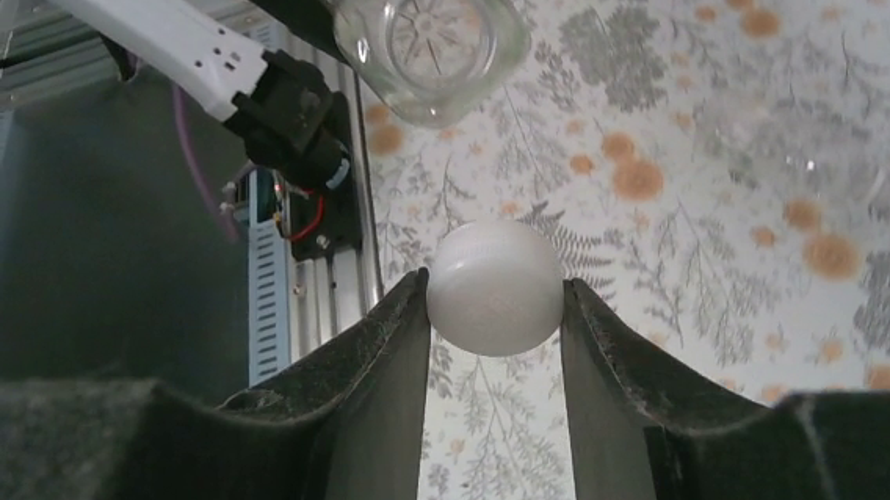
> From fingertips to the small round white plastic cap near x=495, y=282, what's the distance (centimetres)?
About 1.7 centimetres.
